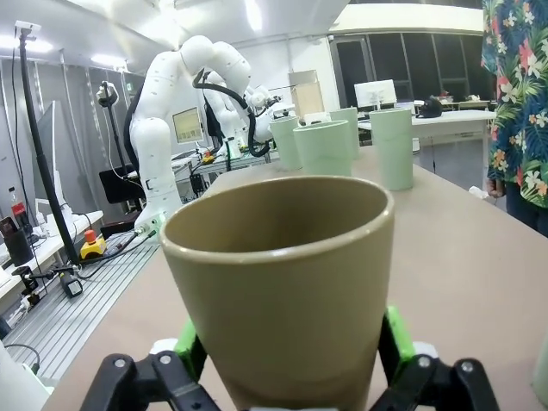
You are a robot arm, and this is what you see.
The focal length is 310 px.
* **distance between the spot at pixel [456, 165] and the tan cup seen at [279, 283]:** 413.4 centimeters
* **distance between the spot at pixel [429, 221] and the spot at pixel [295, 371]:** 42.1 centimeters
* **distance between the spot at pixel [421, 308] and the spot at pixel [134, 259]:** 86.1 centimeters
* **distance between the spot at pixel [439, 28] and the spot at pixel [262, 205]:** 686.3 centimeters
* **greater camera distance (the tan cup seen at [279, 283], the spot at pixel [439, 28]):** the spot at pixel [439, 28]
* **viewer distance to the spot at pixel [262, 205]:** 13.0 centimeters
